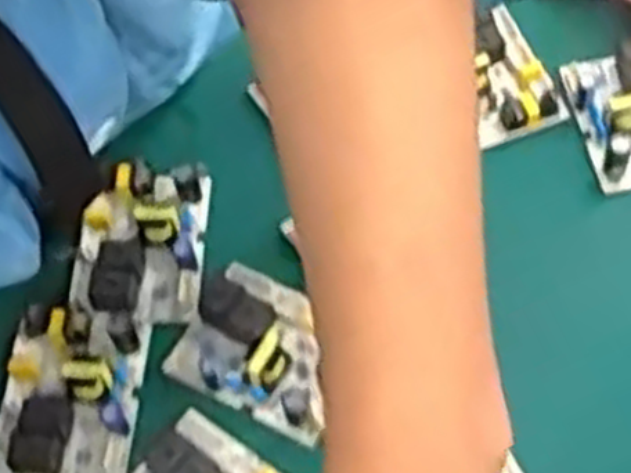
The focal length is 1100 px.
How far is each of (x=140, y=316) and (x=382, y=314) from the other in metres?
0.260

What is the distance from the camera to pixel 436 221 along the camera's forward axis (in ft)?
0.939

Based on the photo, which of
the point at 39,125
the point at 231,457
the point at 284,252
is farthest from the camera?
the point at 284,252

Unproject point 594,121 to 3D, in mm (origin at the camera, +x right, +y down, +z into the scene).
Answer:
(143, -59, 559)

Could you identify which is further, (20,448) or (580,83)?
(580,83)

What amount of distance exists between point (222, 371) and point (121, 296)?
0.205 ft

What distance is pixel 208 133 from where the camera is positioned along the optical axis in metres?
0.588

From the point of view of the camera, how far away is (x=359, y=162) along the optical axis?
0.936 ft

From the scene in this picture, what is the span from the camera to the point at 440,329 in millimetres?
284

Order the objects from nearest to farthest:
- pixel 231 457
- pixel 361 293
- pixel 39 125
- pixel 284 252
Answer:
pixel 361 293, pixel 39 125, pixel 231 457, pixel 284 252

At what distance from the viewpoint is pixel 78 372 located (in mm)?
486

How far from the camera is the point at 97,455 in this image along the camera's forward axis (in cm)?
48.7

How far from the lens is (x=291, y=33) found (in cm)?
29.1

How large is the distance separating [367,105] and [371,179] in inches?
0.76

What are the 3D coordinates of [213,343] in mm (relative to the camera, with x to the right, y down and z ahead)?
(-47, 49, 507)

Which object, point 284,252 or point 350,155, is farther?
point 284,252

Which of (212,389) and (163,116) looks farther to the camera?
(163,116)

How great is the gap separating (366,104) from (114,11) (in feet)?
0.704

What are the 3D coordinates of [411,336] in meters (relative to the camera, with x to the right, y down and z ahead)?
(0.025, 0.026, 0.280)

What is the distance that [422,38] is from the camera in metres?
0.291

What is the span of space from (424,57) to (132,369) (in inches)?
10.56

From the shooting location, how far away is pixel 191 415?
1.596 feet

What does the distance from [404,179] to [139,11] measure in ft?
0.770
